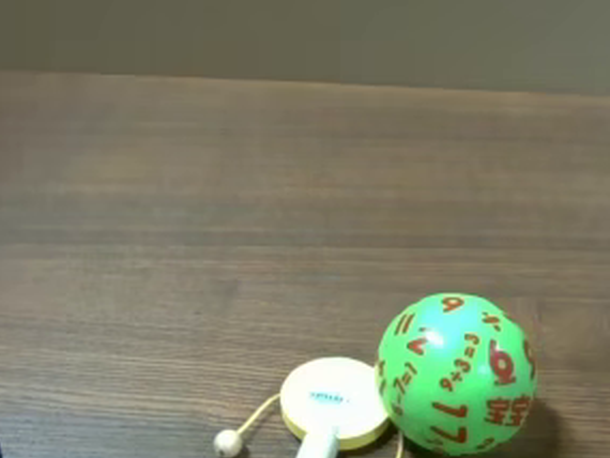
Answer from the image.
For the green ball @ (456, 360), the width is 6 centimetres.
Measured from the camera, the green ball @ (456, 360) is 26 centimetres away.
